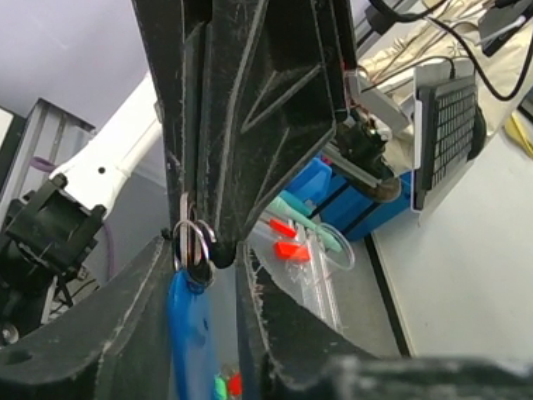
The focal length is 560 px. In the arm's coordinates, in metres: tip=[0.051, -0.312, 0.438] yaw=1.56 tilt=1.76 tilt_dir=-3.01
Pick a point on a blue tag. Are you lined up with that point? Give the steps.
Blue tag: pixel (194, 364)
Spot straight below the gripper: (203, 250)
Gap right in the picture: about 0.005 m
Gap up in the picture: about -0.029 m
Picture right, in the arm's axes = (cos(yaw), sin(yaw)) = (cos(1.56), sin(1.56)) = (0.011, 1.000)
Picture up, in the arm's axes = (-sin(yaw), cos(yaw)) = (-1.000, 0.011)
Move = gap right * picture right + gap up * picture up = 0.005 * (0.011, 1.000) + (-0.029) * (-1.000, 0.011) = (0.029, 0.005) m
Target = tip + move = (0.051, -0.312) + (0.029, 0.005) = (0.080, -0.307) m
Distance to move = sqrt(0.029^2 + 0.005^2) = 0.029 m
Lined up (within 0.02 m)? 0.029 >= 0.02, so no
